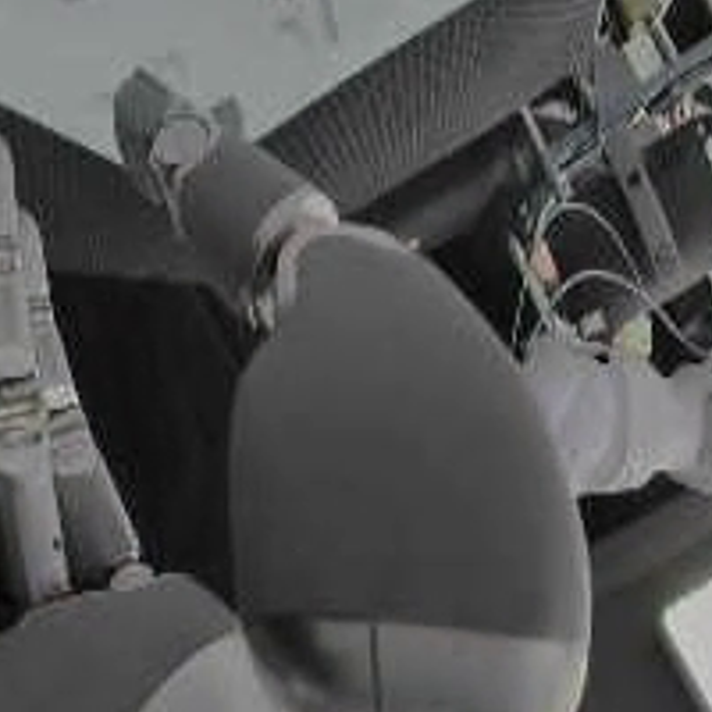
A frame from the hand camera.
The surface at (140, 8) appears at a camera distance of 17.8 cm.
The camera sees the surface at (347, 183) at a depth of 63.1 cm.
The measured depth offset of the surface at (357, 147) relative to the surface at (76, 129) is 30.4 cm.
